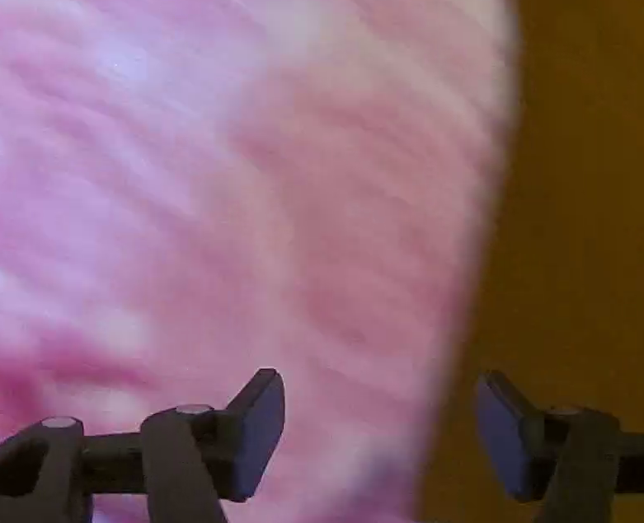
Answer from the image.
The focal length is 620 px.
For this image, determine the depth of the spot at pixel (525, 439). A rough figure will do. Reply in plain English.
Looks like 4 in.
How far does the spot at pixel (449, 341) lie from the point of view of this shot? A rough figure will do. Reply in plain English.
It's 9 in away.
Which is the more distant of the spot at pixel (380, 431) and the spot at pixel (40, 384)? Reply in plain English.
The spot at pixel (380, 431) is more distant.
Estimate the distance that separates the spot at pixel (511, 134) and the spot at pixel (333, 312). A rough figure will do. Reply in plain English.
5 in or so.
